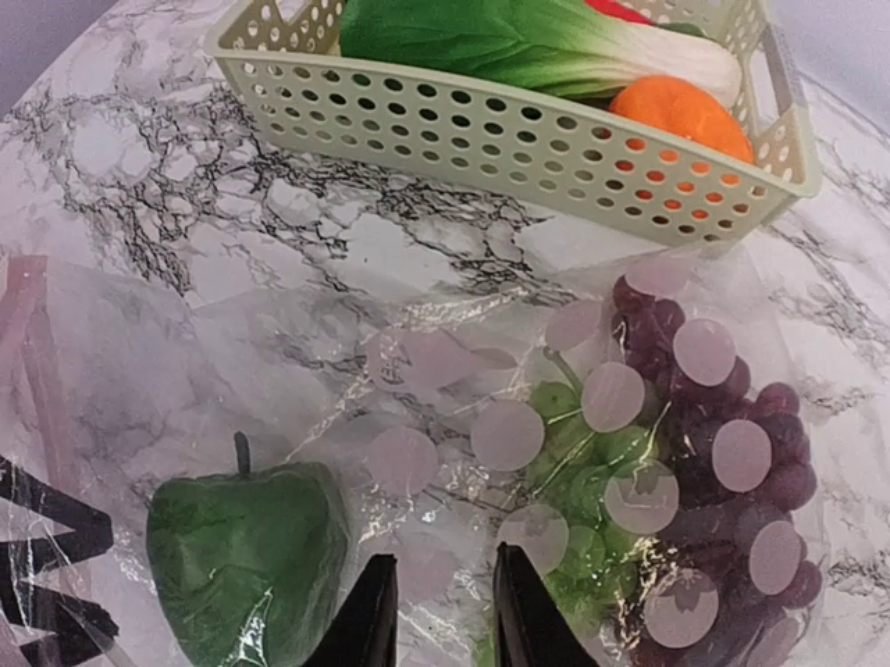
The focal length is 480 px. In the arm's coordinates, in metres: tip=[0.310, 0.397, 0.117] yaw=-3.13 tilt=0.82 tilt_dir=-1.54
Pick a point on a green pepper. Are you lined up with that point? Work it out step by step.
Green pepper: pixel (244, 556)
Where the gripper would land if lowered straight down: (446, 534)
Gap right in the image ≈ -0.059 m
Gap up in the image ≈ -0.004 m
Image right, in the arm's axes = (cos(yaw), sin(yaw)) = (cos(-3.13), sin(-3.13)) = (-1.000, -0.012)
Image up, in the arm's axes = (-sin(yaw), cos(yaw)) = (0.012, -1.000)
Move = gap right * image right + gap up * image up = -0.059 * (-1.000, -0.012) + (-0.004) * (0.012, -1.000) = (0.059, 0.005) m
Goal = tip + move = (0.310, 0.397) + (0.059, 0.005) = (0.369, 0.402) m
Distance to move = sqrt(0.059^2 + 0.005^2) = 0.059 m
Lined up (within 0.02 m)? 0.059 >= 0.02, so no
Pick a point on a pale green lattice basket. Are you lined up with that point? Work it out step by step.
Pale green lattice basket: pixel (487, 132)
Where the gripper would land if lowered straight down: (446, 534)
Gap right in the image ≈ 0.021 m
Gap up in the image ≈ 0.167 m
Image right, in the arm's axes = (cos(yaw), sin(yaw)) = (cos(-3.13), sin(-3.13)) = (-1.000, -0.012)
Image up, in the arm's axes = (-sin(yaw), cos(yaw)) = (0.012, -1.000)
Move = gap right * image right + gap up * image up = 0.021 * (-1.000, -0.012) + 0.167 * (0.012, -1.000) = (-0.019, -0.167) m
Goal = tip + move = (0.310, 0.397) + (-0.019, -0.167) = (0.291, 0.230) m
Distance to move = sqrt((-0.019)^2 + (-0.167)^2) = 0.168 m
Lined up (within 0.02 m)? 0.168 >= 0.02, so no
